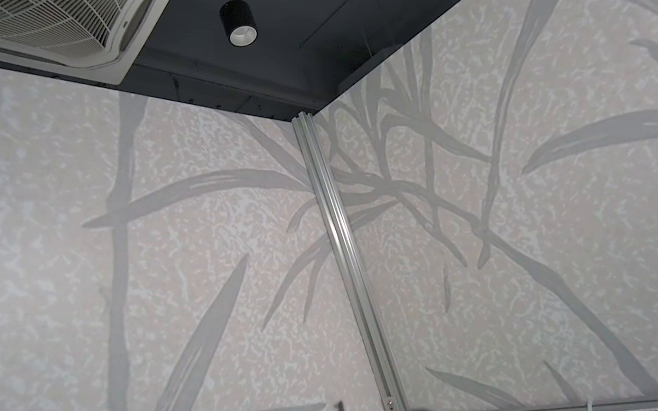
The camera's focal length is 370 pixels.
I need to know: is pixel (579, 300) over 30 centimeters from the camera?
Yes

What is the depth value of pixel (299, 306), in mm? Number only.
580

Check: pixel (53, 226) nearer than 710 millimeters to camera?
Yes

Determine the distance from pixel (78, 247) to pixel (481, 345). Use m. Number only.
0.551

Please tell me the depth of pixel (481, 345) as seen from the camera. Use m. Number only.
0.551

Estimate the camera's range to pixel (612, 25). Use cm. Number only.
44.1

